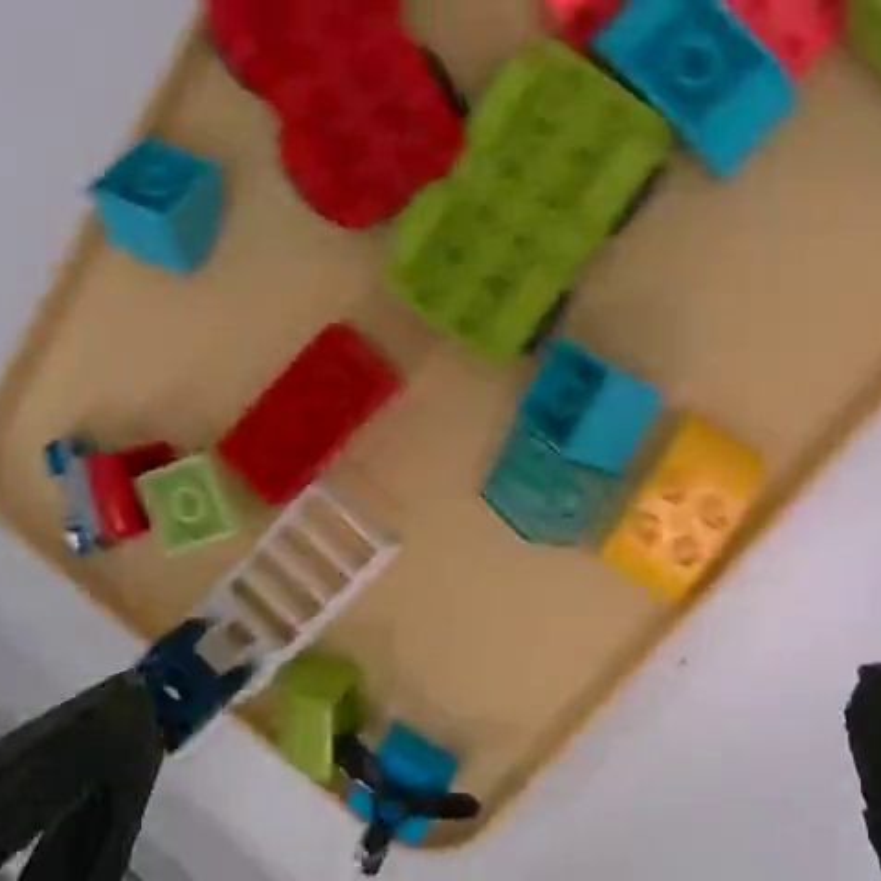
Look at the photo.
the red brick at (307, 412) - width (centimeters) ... 3.5
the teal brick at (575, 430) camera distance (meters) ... 0.230
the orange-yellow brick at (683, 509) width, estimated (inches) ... 1.4
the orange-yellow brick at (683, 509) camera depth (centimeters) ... 24.0
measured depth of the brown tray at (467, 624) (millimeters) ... 285
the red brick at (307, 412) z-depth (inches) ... 10.2
